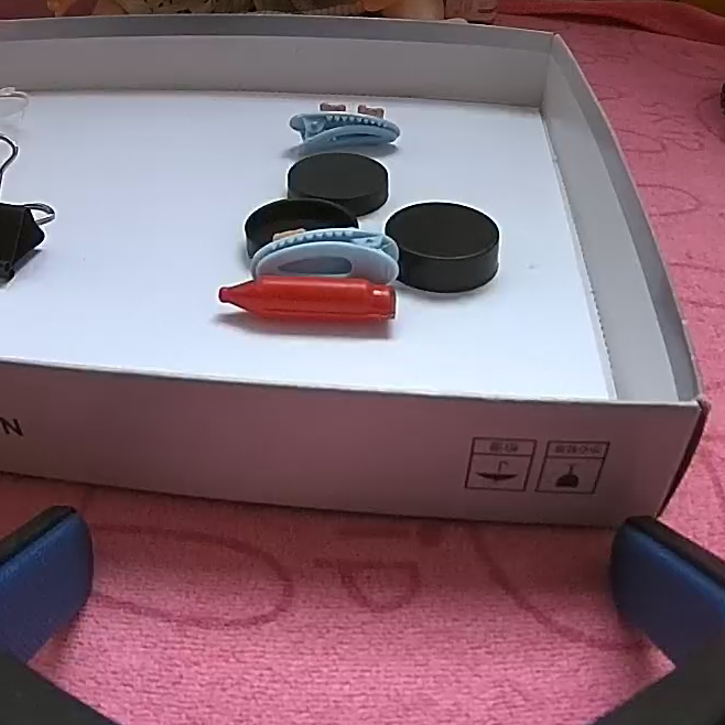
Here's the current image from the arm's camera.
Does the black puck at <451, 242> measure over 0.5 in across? Yes.
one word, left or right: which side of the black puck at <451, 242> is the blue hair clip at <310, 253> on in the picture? Left.
